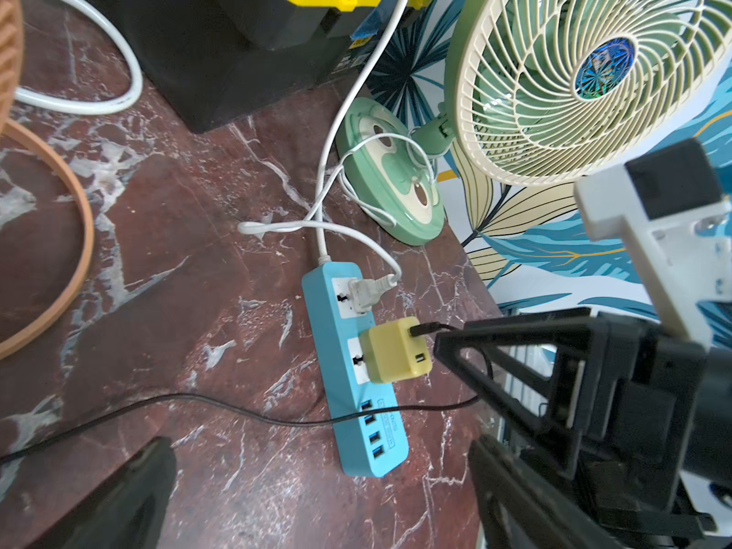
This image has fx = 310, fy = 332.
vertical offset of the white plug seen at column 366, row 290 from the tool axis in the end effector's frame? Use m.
Down by 0.042 m
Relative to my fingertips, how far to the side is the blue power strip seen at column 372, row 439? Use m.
Right by 0.040 m
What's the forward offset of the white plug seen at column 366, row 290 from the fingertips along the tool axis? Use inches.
Roughly 6.5 in
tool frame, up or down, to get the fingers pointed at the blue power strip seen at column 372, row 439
Down
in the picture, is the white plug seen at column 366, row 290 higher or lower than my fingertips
Higher
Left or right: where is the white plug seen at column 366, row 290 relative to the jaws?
Right
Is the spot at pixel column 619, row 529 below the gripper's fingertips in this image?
Yes
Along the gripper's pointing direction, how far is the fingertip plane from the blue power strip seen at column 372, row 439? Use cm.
Roughly 9.5 cm
